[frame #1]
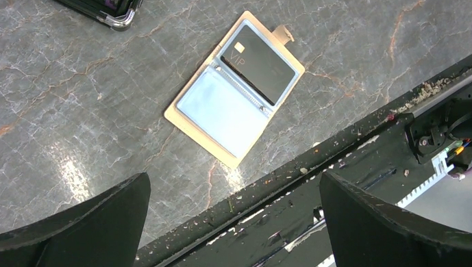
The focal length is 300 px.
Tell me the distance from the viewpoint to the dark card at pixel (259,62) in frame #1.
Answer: 34.8 cm
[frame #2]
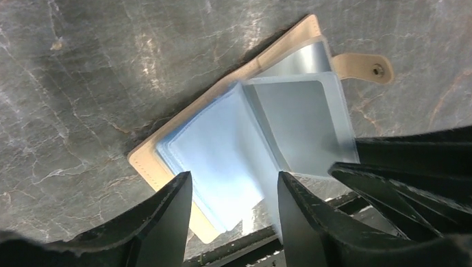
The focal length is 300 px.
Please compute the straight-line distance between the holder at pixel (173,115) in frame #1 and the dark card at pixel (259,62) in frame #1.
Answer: 11.6 cm
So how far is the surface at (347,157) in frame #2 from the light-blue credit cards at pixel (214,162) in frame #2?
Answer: 8.5 cm
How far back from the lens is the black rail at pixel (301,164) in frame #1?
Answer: 38.9 cm
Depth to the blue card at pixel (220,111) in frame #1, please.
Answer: 33.5 cm
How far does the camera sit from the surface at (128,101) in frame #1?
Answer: 30.6 cm
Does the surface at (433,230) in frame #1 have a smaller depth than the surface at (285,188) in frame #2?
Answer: yes
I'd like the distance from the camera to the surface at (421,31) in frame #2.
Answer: 29.2 cm
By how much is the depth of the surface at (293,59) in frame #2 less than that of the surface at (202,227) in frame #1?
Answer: 14.3 cm
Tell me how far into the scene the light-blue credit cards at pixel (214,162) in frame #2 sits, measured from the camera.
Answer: 19.7 cm
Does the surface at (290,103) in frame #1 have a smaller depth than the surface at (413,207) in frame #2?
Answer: no
